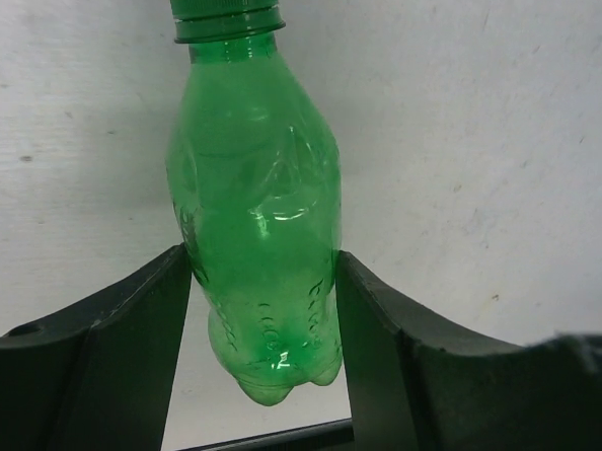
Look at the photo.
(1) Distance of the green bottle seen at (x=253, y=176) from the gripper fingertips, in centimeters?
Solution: 4.1 cm
